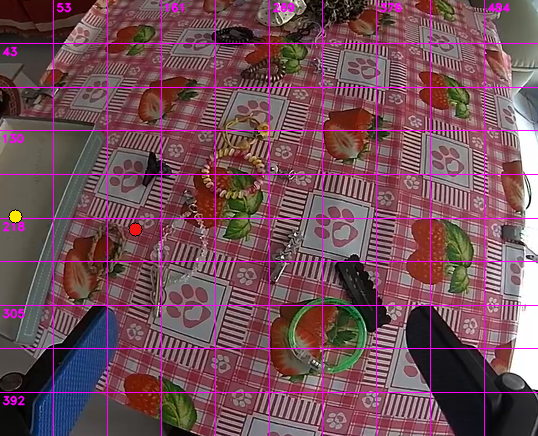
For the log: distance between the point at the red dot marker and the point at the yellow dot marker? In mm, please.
195 millimetres.

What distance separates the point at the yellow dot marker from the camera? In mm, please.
372 millimetres.

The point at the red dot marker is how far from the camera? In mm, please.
367 millimetres.

